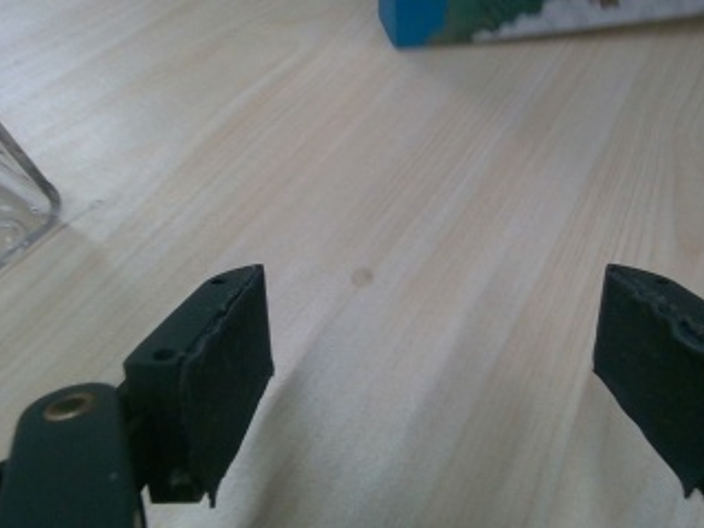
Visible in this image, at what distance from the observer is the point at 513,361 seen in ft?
0.402

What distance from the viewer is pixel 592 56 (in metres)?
0.199

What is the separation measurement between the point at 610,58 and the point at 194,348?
212 mm

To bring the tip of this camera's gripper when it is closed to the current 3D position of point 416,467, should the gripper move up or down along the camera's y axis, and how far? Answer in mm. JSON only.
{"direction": "down", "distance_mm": 40}

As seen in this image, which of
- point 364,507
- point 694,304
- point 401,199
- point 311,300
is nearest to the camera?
point 694,304

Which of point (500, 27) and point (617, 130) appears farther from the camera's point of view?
point (500, 27)

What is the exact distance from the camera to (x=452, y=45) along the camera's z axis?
20.1 cm

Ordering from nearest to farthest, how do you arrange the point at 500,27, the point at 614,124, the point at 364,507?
the point at 364,507
the point at 614,124
the point at 500,27

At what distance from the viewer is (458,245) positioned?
143mm

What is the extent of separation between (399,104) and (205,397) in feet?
0.462

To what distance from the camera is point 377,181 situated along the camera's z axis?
0.157 metres

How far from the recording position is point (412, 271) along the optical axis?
0.452ft

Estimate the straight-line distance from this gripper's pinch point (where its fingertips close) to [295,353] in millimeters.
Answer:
39

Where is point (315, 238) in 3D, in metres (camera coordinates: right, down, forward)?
(-0.011, -0.008, 0.144)

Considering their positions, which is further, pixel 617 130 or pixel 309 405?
pixel 617 130

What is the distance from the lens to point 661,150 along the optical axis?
0.547 feet

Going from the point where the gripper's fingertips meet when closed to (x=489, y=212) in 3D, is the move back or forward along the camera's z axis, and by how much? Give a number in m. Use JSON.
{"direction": "forward", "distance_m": 0.039}

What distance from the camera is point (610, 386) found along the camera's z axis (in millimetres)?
86

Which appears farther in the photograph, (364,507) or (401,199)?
(401,199)

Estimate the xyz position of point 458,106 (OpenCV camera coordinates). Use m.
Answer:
(0.041, -0.060, 0.179)

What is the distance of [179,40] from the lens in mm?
199

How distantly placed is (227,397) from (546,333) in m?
0.089

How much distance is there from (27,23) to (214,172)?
0.122 metres

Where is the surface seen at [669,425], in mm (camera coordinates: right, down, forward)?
(49, 25, 70)

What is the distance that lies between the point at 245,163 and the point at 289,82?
0.148 feet

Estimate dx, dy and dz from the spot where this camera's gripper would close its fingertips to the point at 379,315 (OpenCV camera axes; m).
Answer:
(-0.011, 0.008, 0.018)

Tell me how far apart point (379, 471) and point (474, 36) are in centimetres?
17.8
